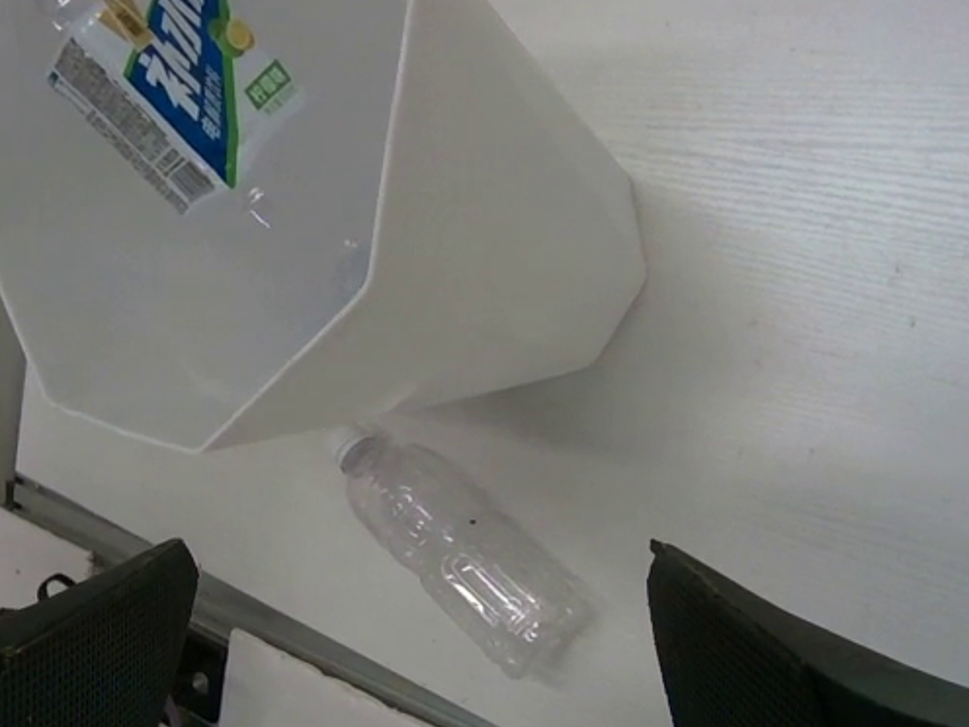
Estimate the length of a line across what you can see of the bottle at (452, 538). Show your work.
Actual size ≈ 7.0 cm
Edges: (417, 574), (490, 501)
Apparent size = √((490 - 417)² + (574 - 501)²) = 103 px
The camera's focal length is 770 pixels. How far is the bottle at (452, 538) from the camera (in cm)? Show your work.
Distance from the camera = focal length · actual size / apparent size = 770 · 7.0 / 103 = 52.3 cm
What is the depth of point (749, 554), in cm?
43.2
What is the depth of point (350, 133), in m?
0.306
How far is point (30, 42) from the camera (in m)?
0.298
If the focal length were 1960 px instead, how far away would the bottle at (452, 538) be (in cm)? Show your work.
Distance from the camera = focal length · actual size / apparent size = 1960 · 7.0 / 103 = 133.2 cm
